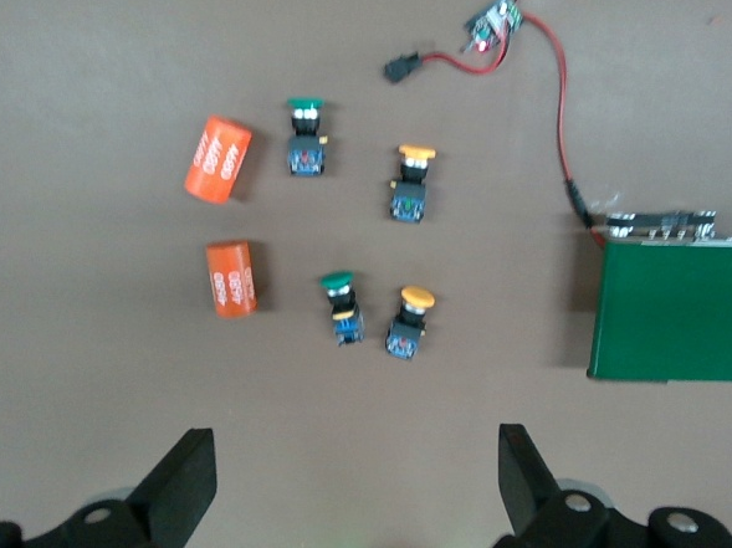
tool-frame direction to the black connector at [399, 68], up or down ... Up.
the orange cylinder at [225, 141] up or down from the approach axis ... Up.
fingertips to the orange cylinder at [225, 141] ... 40.0 cm.
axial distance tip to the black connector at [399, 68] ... 35.1 cm.
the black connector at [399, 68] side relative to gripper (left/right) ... Right.
